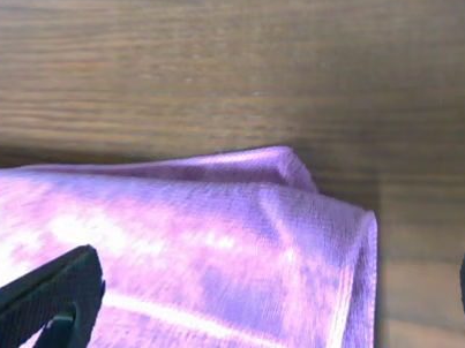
> Whether the lilac cloth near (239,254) is to the gripper's right. Write 1 for yes and 0 for no.
0
> In the approach direction, what's the distance between the fingertips and the lilac cloth? Give it in cm. Digits only.
5.9
